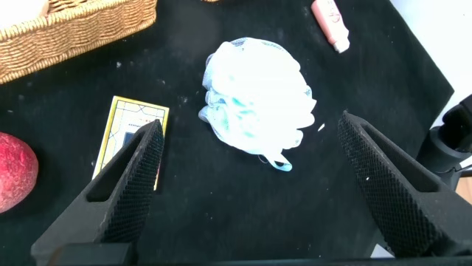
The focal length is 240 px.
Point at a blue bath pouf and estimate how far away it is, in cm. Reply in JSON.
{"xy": [257, 96], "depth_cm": 25.5}
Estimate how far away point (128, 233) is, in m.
0.077
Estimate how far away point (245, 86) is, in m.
0.254
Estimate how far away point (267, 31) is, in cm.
41.7
